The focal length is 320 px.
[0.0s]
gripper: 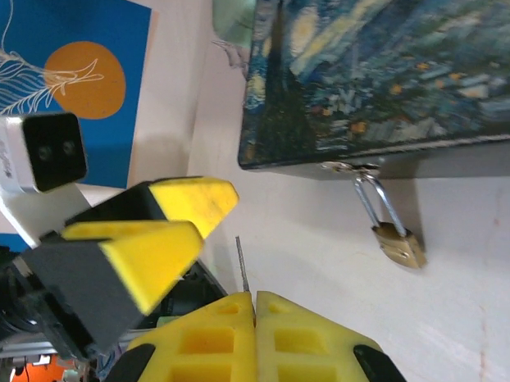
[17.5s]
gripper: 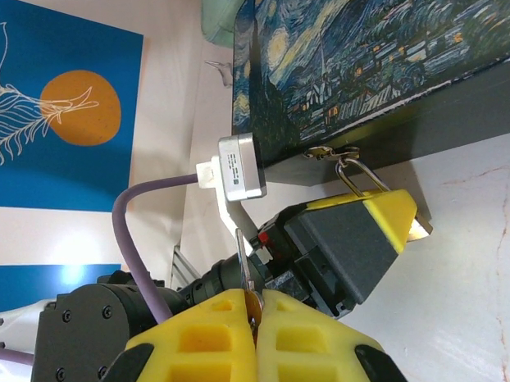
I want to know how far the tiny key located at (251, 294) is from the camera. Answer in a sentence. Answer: From the look of it, the tiny key located at (251, 294) is 87 mm from the camera.
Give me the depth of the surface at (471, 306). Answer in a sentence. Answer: From the lens, the surface at (471, 306) is about 187 mm away.
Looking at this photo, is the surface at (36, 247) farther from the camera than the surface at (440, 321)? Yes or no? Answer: Yes
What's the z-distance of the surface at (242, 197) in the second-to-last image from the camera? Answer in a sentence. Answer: The estimated depth of the surface at (242, 197) in the second-to-last image from the camera is 472 mm.
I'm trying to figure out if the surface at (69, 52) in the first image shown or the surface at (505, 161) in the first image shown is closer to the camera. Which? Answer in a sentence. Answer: The nearer to the camera, of the surface at (69, 52) in the first image shown and the surface at (505, 161) in the first image shown, is the surface at (505, 161) in the first image shown.
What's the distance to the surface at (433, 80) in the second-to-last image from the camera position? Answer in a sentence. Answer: The surface at (433, 80) in the second-to-last image sits 122 mm from the camera.
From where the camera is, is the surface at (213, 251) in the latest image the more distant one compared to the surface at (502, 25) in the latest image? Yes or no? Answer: Yes
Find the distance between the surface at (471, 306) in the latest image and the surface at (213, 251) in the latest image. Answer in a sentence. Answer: The 3D distance between the surface at (471, 306) in the latest image and the surface at (213, 251) in the latest image comes to 434 mm.
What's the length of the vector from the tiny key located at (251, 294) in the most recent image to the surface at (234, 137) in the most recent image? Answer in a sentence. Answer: The distance separating the tiny key located at (251, 294) in the most recent image and the surface at (234, 137) in the most recent image is roughly 134 mm.
